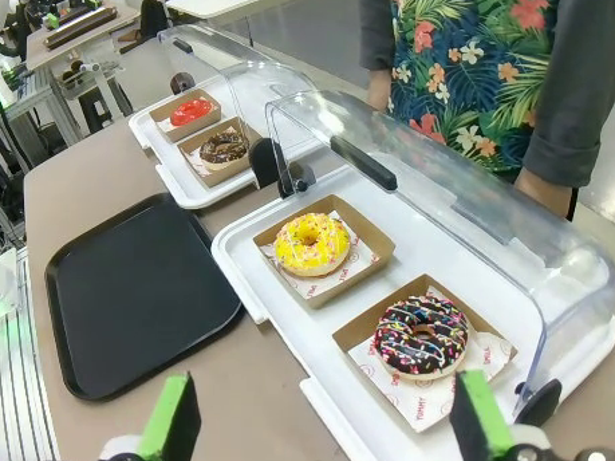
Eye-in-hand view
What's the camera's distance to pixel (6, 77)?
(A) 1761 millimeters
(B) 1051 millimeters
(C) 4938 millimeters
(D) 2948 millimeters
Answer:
A
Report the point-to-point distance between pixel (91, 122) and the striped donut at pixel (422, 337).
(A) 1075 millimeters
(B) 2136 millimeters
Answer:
B
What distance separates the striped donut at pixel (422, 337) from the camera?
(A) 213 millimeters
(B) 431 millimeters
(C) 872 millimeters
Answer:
B
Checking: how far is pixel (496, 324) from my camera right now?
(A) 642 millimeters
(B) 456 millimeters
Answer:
B
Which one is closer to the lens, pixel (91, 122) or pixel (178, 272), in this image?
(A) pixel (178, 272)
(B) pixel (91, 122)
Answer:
A
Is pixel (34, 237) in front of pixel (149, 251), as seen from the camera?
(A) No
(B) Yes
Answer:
A
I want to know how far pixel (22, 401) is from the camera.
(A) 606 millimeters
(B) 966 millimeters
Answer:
A
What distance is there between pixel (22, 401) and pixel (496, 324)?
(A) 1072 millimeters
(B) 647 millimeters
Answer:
B
